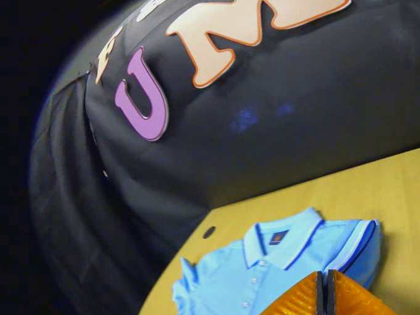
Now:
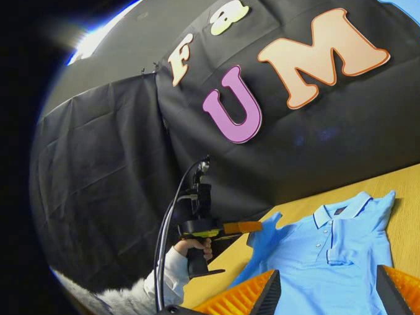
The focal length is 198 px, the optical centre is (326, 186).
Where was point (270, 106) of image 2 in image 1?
[176, 90]
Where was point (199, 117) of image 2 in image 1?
[116, 115]
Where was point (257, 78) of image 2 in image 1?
[161, 56]
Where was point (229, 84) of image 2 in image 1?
[133, 70]
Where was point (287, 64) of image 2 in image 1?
[196, 30]
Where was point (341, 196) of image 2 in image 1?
[285, 208]
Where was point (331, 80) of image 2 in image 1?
[254, 39]
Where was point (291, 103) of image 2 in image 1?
[198, 80]
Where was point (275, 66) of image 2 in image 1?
[182, 37]
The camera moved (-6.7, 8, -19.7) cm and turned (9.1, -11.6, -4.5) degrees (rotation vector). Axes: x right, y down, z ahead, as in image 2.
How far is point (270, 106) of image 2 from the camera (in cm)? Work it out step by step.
Match in image 1: (176, 90)
Lens distortion: too large to triangulate
Depth by eye ≈ 61.2 cm
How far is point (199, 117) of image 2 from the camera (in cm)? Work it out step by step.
Match in image 1: (116, 115)
Lens distortion: too large to triangulate
Depth by eye ≈ 71.1 cm
